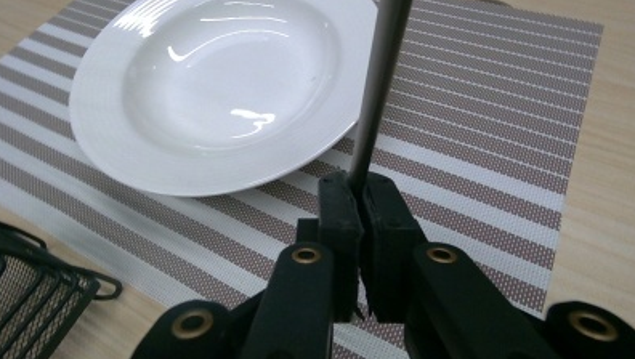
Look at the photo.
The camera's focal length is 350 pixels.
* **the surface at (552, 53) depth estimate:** 241 mm
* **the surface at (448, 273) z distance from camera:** 66 mm
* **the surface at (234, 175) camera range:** 186 mm
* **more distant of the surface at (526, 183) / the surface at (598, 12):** The surface at (598, 12)
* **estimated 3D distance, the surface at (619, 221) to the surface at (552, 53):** 127 mm
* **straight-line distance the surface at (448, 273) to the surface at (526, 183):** 163 mm
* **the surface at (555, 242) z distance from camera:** 180 mm
